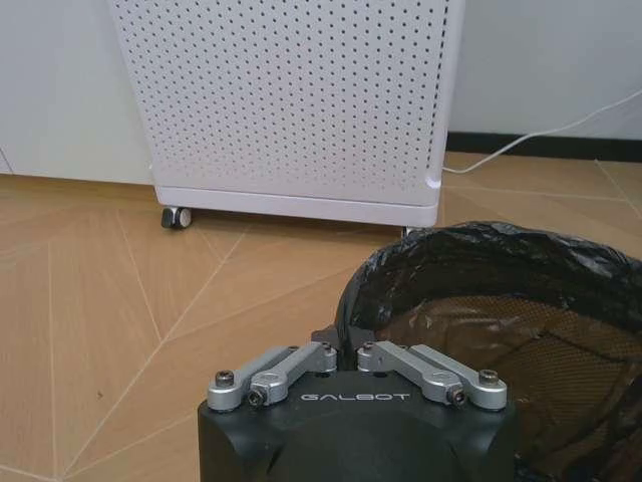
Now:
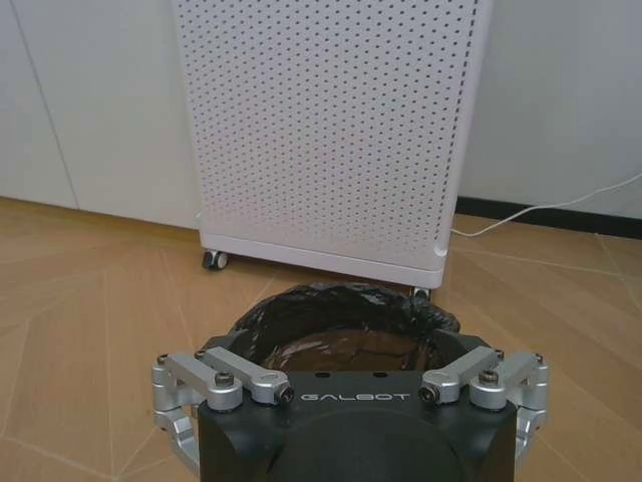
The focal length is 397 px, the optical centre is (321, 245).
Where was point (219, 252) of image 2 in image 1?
[180, 208]
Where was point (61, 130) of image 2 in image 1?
out of view
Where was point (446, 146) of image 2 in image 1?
[437, 47]
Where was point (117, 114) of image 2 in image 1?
[36, 49]
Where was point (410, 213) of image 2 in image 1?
[397, 138]
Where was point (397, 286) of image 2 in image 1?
[387, 228]
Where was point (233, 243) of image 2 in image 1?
[196, 196]
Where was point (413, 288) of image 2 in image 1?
[405, 229]
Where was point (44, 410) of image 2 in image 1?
out of view
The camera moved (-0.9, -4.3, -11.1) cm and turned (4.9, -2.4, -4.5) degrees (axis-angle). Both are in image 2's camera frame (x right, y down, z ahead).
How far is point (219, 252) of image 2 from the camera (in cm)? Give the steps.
Same point in image 1: (180, 208)
Lens distortion: small
Corrected for the turn = (180, 208) rotated by (-4.9, 2.4, 4.5) degrees = (201, 232)
Parallax in y = 232 - 252 = -20 px
Pixels from centre = 232 - 245 = -13 px
Depth = (focal length * move down - pixels from centre * move ahead) / parallax = (397 * (-4.3) - (-13) * (-11.1)) / (-20) = (-1707.1 - 144.3) / (-20) = -1851.4 / (-20) = 92.6 cm
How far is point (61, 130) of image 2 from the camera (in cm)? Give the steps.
Same point in image 1: out of view, so can't triangulate
Depth by eye ≈ 97.8 cm
